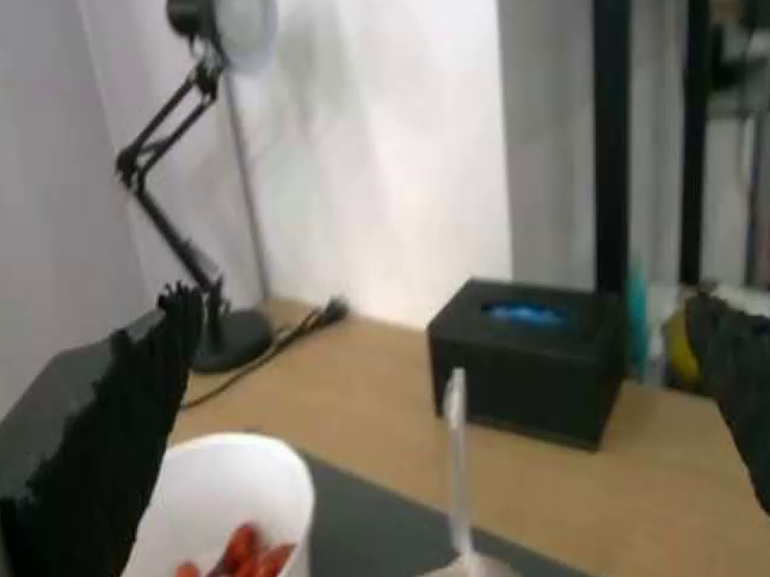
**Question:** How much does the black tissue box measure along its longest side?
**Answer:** about 22.5 cm

